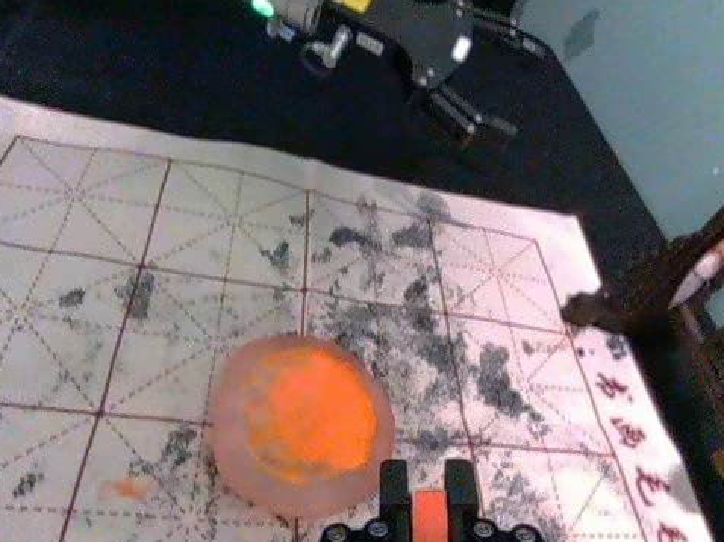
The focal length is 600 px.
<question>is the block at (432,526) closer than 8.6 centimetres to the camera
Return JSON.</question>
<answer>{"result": false}</answer>
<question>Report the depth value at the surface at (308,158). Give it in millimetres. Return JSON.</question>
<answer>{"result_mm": 483}</answer>
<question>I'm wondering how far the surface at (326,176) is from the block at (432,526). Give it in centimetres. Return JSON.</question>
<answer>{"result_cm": 35.6}</answer>
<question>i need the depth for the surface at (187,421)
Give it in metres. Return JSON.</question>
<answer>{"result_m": 0.304}</answer>
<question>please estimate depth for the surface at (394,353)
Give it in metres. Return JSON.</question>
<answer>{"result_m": 0.372}</answer>
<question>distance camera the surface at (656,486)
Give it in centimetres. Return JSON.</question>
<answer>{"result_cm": 35.3}</answer>
